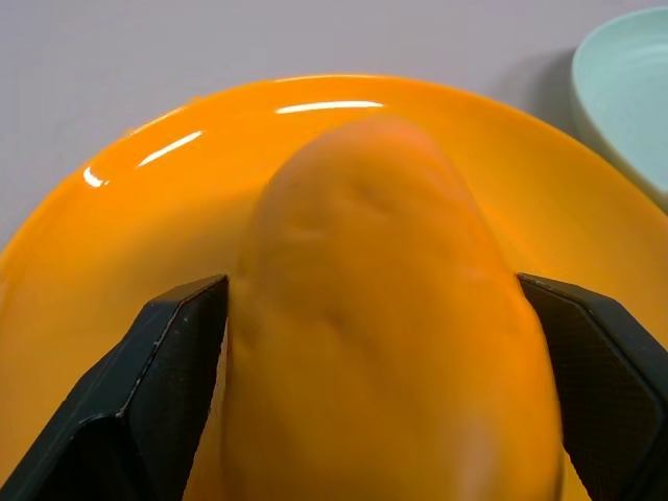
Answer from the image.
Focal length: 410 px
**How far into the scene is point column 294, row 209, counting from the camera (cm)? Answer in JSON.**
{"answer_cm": 8.2}

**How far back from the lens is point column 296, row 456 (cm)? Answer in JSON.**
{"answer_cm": 6.0}

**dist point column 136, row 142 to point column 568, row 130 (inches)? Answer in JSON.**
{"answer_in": 6.9}

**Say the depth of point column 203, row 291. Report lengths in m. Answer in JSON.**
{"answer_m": 0.083}

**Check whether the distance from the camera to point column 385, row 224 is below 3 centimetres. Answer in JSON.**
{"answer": false}

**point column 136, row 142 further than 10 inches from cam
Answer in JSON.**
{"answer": false}

